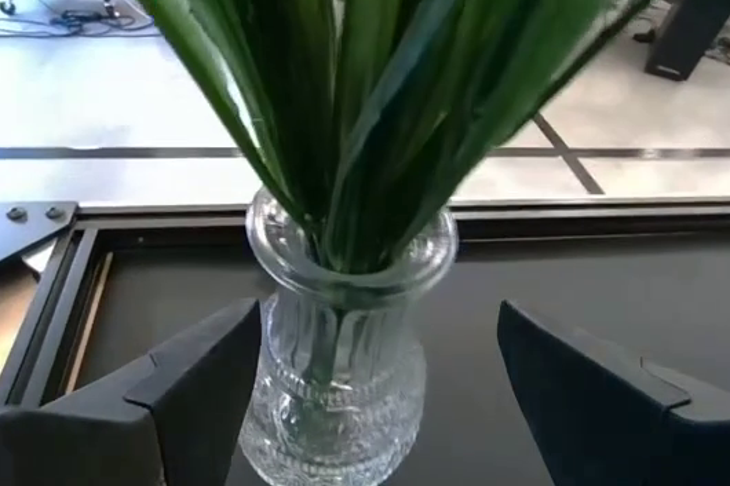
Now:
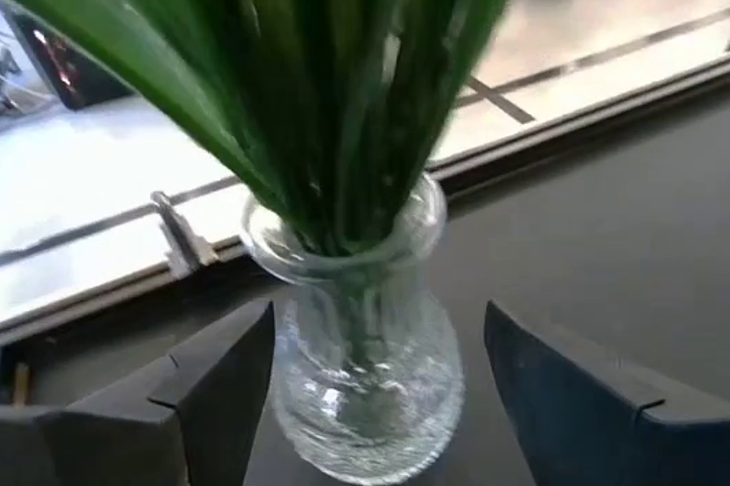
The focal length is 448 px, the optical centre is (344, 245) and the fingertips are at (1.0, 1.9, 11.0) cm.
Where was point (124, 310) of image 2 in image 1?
[206, 234]
